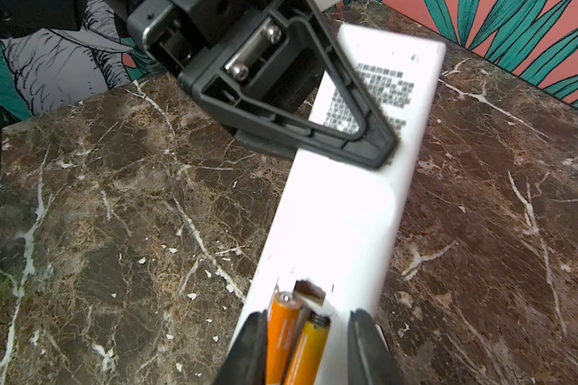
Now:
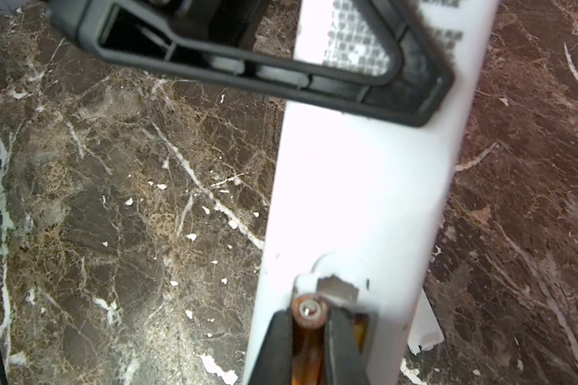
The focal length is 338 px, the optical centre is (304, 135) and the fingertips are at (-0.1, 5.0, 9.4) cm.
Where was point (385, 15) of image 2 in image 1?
[359, 104]
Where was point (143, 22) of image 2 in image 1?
[227, 86]
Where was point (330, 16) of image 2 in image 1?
[329, 105]
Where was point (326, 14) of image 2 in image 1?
[327, 103]
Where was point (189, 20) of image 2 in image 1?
[251, 91]
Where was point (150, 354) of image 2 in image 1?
out of view
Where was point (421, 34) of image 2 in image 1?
[379, 116]
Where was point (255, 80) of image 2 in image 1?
[279, 126]
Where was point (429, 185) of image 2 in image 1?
[382, 214]
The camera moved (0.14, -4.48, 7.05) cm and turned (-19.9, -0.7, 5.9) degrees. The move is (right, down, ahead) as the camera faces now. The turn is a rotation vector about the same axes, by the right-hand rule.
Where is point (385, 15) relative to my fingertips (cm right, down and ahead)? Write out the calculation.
Same point in image 1: (359, 104)
Lens distortion: small
Corrected for the turn = (359, 104) rotated by (19.9, 0.7, -5.9) degrees = (359, -30)
Shift in y = -30 - 15 = -45 px
Pixels from centre = -30 - 135 = -165 px
Depth = (focal length · move down - pixels from centre · move ahead) / shift = (338 · (-4.48) - (-165) · 7.05) / (-45) = (-1514.24 - (-1163.25)) / (-45) = -350.99 / (-45) = 7.8 cm
Right of the camera ≈ 1.9 cm
Down from the camera ≈ -2.6 cm
From the fingertips = (right, down, depth) - fingertips = (1.9, -2.6, 7.8) - (-0.1, 5.0, 9.4) = (2.0, -7.6, -1.6) cm
Would the fingertips close on that exact spot? no
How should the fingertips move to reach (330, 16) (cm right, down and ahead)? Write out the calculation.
Same point in image 1: (329, 105)
Lens distortion: small
Corrected for the turn = (329, 105) rotated by (19.9, 0.7, -5.9) degrees = (326, -25)
Shift in y = -25 - 16 = -41 px
Pixels from centre = -25 - 135 = -160 px
Depth = (focal length · move down - pixels from centre · move ahead) / shift = (338 · (-4.48) - (-160) · 7.05) / (-41) = (-1514.24 - (-1128)) / (-41) = -386.24 / (-41) = 9.4 cm
Right of the camera ≈ 0.7 cm
Down from the camera ≈ -3.0 cm
From the fingertips = (right, down, depth) - fingertips = (0.7, -3.0, 9.4) - (-0.1, 5.0, 9.4) = (0.8, -8.0, 0.0) cm
Would the fingertips close on that exact spot? no
